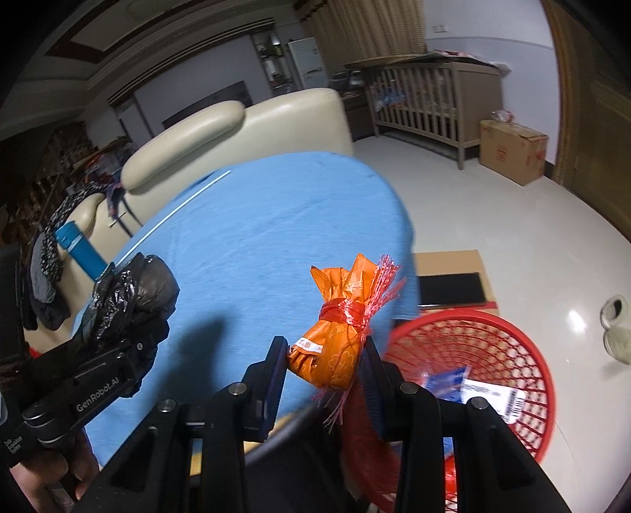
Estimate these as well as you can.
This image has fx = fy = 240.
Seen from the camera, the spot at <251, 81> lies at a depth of 313.8 centimeters.
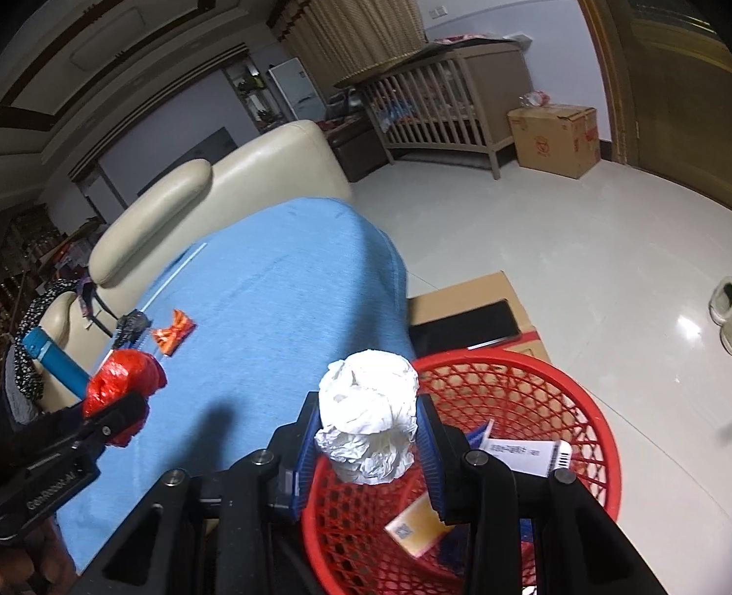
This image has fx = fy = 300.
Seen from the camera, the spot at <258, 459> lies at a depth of 7.0 centimeters.
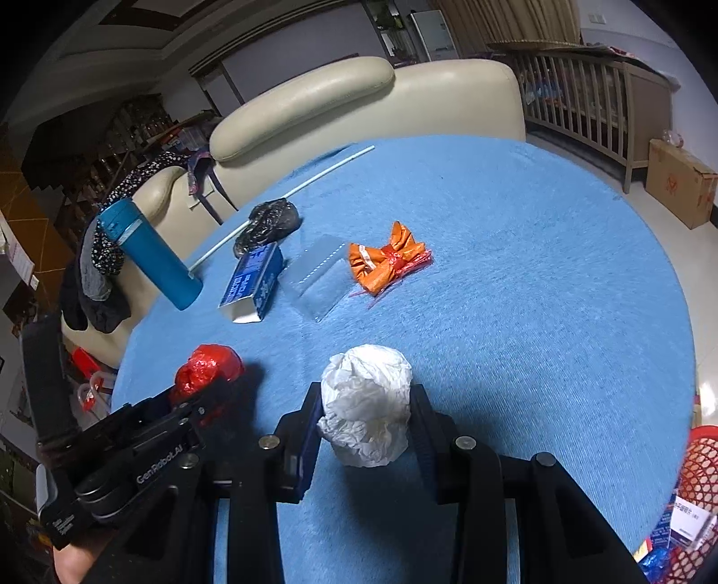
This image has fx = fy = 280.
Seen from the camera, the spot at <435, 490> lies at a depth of 6.2 centimeters.
